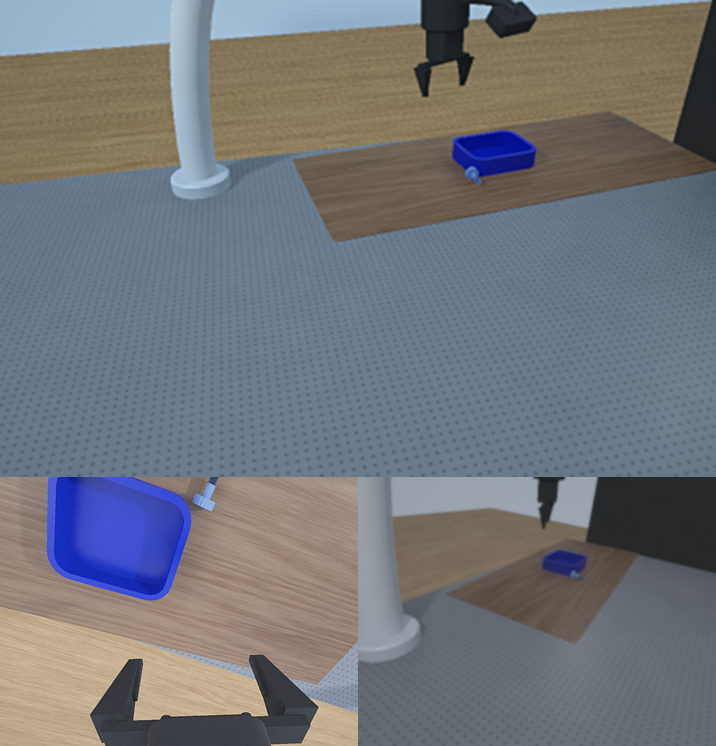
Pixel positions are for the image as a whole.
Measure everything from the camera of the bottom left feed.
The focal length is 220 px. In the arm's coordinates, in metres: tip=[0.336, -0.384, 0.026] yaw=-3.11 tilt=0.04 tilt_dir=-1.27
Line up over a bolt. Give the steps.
Bolt: pixel (206, 495)
Going straight down, the gripper lands at: (188, 585)
Offset right in the picture ≈ 0.016 m
Offset up in the picture ≈ 0.088 m
Picture right, in the arm's axes = (cos(yaw), sin(yaw)) = (cos(-3.11), sin(-3.11)) = (-1.000, -0.032)
Picture up, in the arm's axes = (-sin(yaw), cos(yaw)) = (0.032, -1.000)
Move = offset right · picture right + offset up · picture up = 0.016 · (-1.000, -0.032) + 0.088 · (0.032, -1.000) = (-0.013, -0.089) m
Target = tip + move = (0.336, -0.384) + (-0.013, -0.089) = (0.323, -0.473) m
Distance to move = √((-0.013)² + (-0.089)²) = 0.090 m
Lined up to begin with (within 0.02 m)? 0.090 ≥ 0.02, so no
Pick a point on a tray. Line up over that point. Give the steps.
Tray: pixel (116, 533)
Going straight down, the gripper lands at: (188, 585)
Offset right in the picture ≈ -0.069 m
Offset up in the picture ≈ 0.057 m
Picture right, in the arm's axes = (cos(yaw), sin(yaw)) = (cos(-3.11), sin(-3.11)) = (-1.000, -0.032)
Picture up, in the arm's axes = (-sin(yaw), cos(yaw)) = (0.032, -1.000)
Move = offset right · picture right + offset up · picture up = -0.069 · (-1.000, -0.032) + 0.057 · (0.032, -1.000) = (0.071, -0.055) m
Target = tip + move = (0.336, -0.384) + (0.071, -0.055) = (0.407, -0.439) m
Distance to move = √(0.071² + (-0.055)²) = 0.090 m
Lined up to begin with (within 0.02 m)? 0.090 ≥ 0.02, so no
